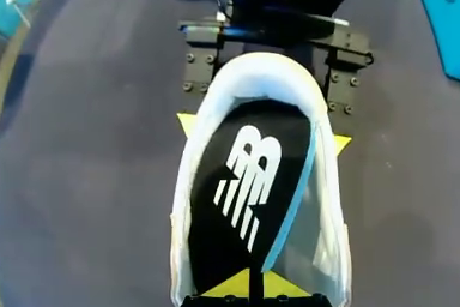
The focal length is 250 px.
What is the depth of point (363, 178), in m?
0.219
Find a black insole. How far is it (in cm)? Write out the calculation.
Position in the image: (255, 155)
Edge pixels: (195, 179), (284, 215)
Span in the image = √((284 - 195)² + (215 - 179)²) = 96 px
Real span ≈ 4.6 cm
Depth = focal length × real span / span in the image = 250 × 4.6 / 96 = 12.0 cm
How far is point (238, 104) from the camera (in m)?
0.121
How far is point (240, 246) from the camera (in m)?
0.115
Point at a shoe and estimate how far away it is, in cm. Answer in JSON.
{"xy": [258, 205], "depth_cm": 11.5}
